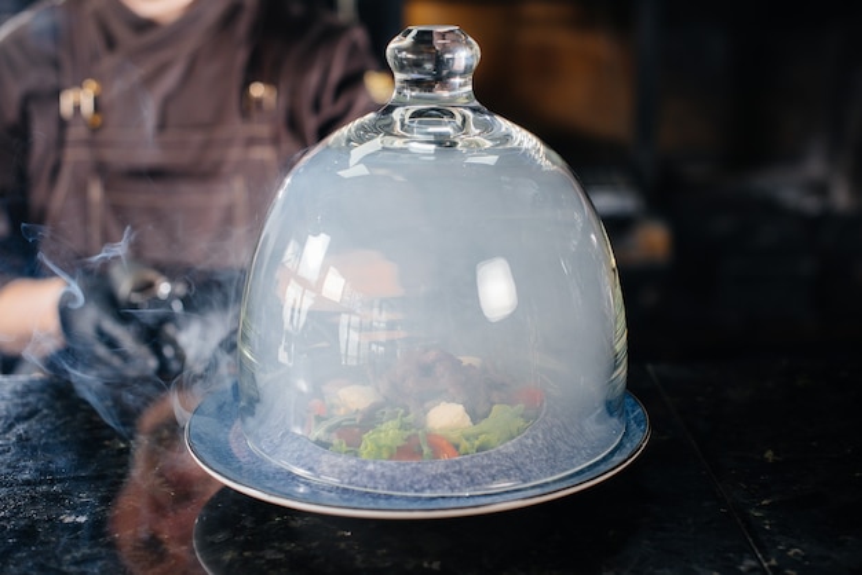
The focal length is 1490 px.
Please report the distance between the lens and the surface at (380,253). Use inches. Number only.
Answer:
33.6
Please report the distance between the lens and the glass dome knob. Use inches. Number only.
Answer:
34.6
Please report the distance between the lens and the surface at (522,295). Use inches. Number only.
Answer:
33.9
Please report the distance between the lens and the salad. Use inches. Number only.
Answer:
33.1
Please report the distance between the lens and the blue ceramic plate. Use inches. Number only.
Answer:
32.1
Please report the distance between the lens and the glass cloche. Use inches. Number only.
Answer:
33.3
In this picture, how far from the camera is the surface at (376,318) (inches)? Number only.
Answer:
33.4
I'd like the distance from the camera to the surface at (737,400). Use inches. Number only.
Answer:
41.9
